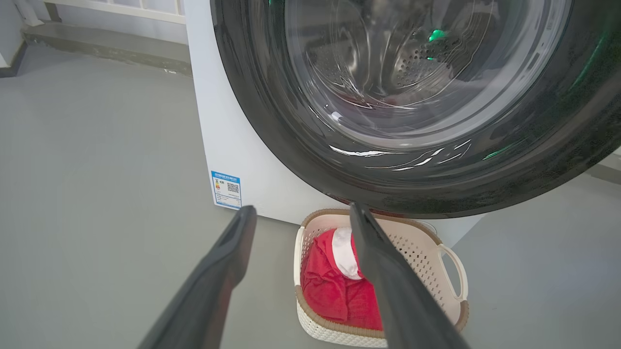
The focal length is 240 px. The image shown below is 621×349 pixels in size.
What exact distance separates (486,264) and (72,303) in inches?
34.34

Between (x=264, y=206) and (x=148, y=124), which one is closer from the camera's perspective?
(x=264, y=206)

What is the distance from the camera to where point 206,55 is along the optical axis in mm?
331

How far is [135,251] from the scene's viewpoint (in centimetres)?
47.8

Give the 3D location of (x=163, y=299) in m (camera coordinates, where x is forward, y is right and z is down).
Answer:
(0.421, -0.264, 0.236)

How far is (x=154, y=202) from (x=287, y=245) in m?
0.342

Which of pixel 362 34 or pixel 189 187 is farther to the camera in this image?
pixel 189 187

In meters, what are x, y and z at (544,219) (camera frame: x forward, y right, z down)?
(0.731, 0.752, 0.159)

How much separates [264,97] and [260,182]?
208 millimetres

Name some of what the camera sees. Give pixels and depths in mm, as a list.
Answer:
- door (272,120): 353 mm

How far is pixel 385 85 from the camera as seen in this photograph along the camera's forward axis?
13.77 inches

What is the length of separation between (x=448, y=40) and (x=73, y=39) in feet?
4.841

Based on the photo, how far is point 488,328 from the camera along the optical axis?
457 mm

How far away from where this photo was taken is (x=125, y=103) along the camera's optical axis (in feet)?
2.759

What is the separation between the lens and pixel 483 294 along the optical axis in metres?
0.513

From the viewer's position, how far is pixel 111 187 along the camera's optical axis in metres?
0.578

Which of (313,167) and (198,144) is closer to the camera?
(313,167)

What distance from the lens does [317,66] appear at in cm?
34.4
